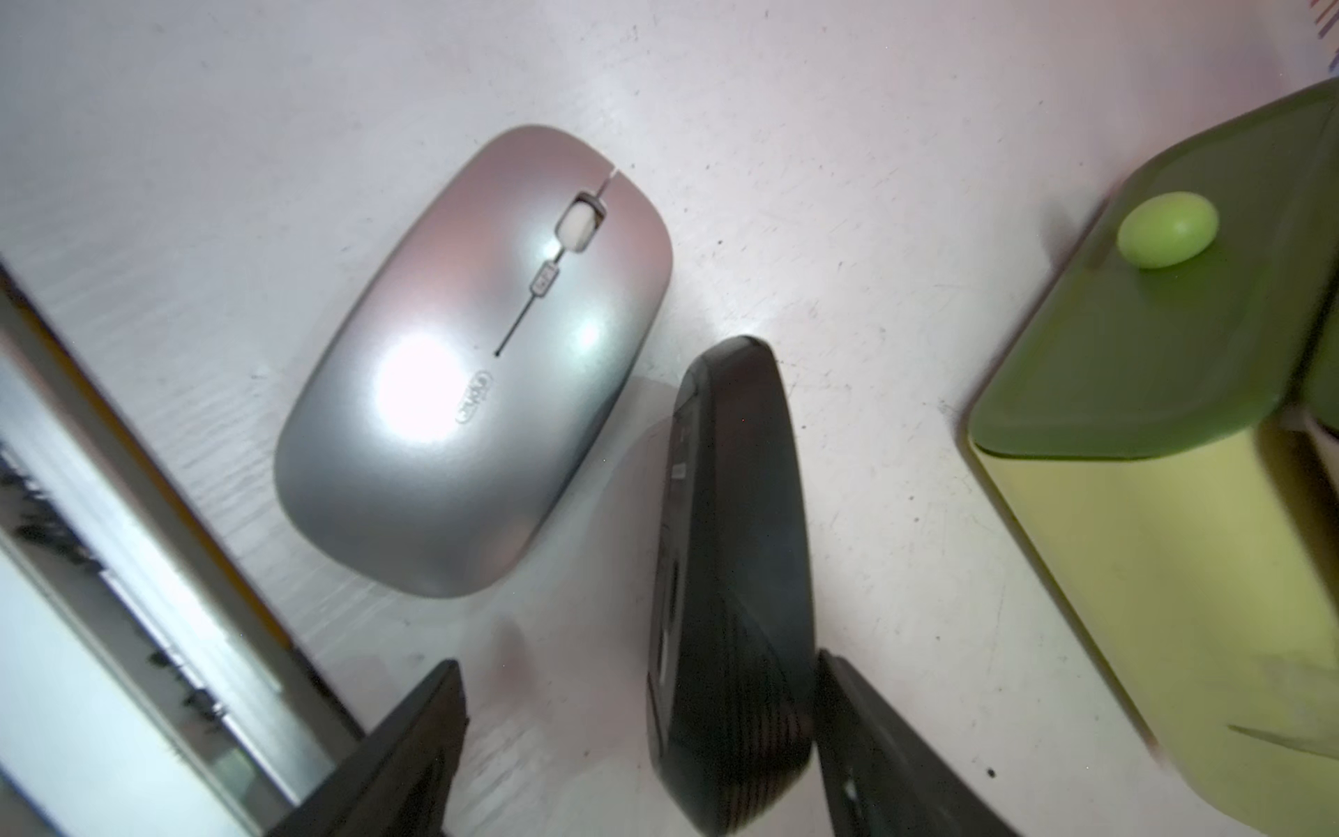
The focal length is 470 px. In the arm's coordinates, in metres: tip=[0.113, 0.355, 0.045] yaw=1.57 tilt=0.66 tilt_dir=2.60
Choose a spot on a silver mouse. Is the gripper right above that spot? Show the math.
Silver mouse: pixel (478, 363)
Where the gripper would land: (650, 685)
Error right in the image ≈ -0.035 m
Error up in the image ≈ 0.061 m
Image right, in the arm's axes = (cos(yaw), sin(yaw)) = (cos(1.57), sin(1.57)) = (0.001, 1.000)
Image up, in the arm's axes = (-sin(yaw), cos(yaw)) = (-1.000, 0.001)
Move = error right · image right + error up · image up = -0.035 · (0.001, 1.000) + 0.061 · (-1.000, 0.001) = (-0.061, -0.035) m
New position = tip + move = (0.113, 0.355) + (-0.061, -0.035) = (0.052, 0.320) m
Distance to move = √((-0.061)² + (-0.035)²) = 0.070 m
Lined up (within 0.02 m)? 0.070 ≥ 0.02, so no
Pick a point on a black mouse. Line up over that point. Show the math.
Black mouse: pixel (732, 579)
Where the gripper would land: (650, 685)
Error right in the image ≈ 0.006 m
Error up in the image ≈ 0.024 m
Image right, in the arm's axes = (cos(yaw), sin(yaw)) = (cos(1.57), sin(1.57)) = (0.001, 1.000)
Image up, in the arm's axes = (-sin(yaw), cos(yaw)) = (-1.000, 0.001)
Move = error right · image right + error up · image up = 0.006 · (0.001, 1.000) + 0.024 · (-1.000, 0.001) = (-0.024, 0.006) m
New position = tip + move = (0.113, 0.355) + (-0.024, 0.006) = (0.089, 0.361) m
Distance to move = √((-0.024)² + 0.006²) = 0.025 m
Lined up before moving (within 0.02 m)? 0.025 ≥ 0.02, so no
